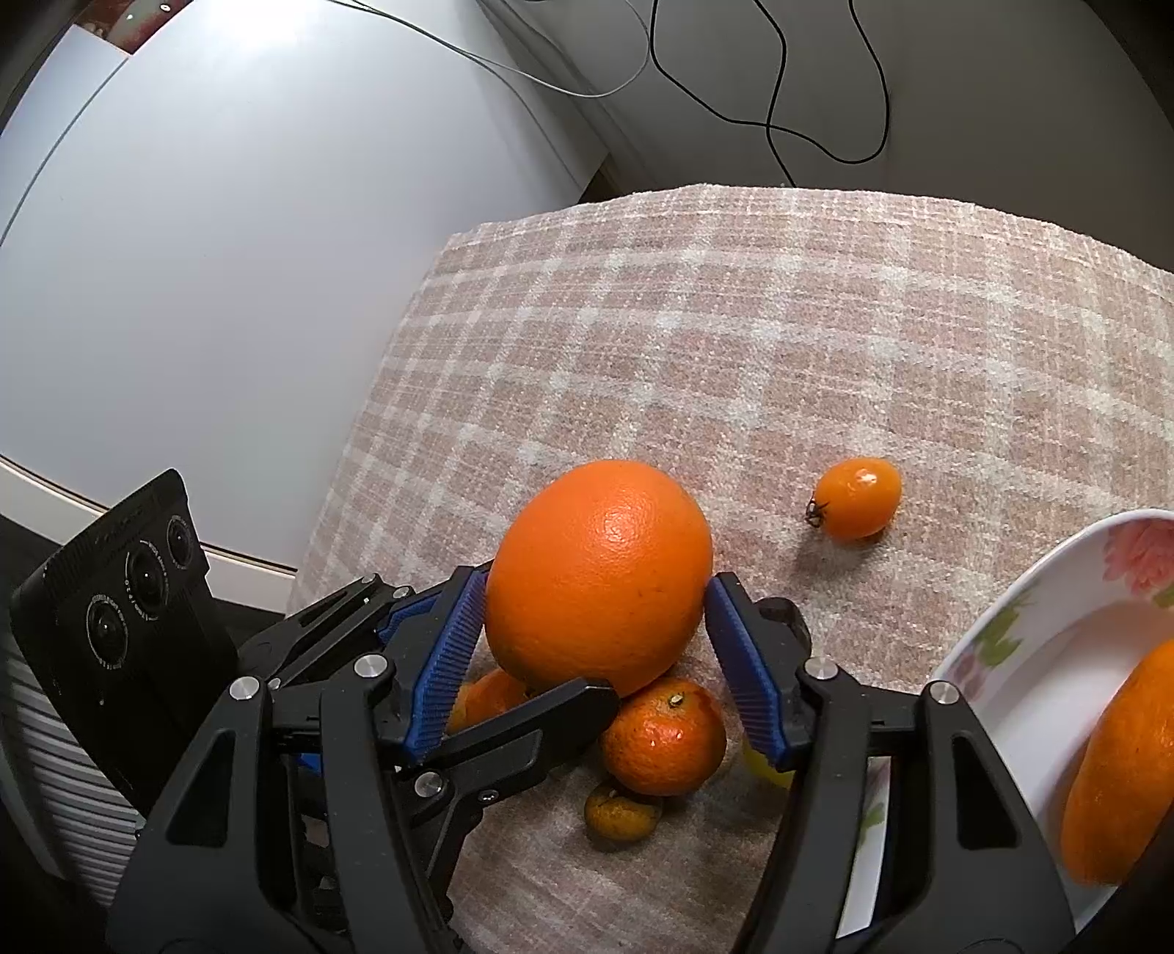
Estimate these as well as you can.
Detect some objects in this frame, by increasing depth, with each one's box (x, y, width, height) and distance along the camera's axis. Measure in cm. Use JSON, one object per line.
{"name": "yellow fruit", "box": [741, 737, 54, 53], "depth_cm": 10.4}
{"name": "orange fruit on plate", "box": [599, 677, 127, 119], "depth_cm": 10.8}
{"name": "small brownish yellow fruit", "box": [584, 779, 79, 64], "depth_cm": 11.2}
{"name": "orange cherry tomato", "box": [806, 457, 96, 84], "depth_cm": 11.6}

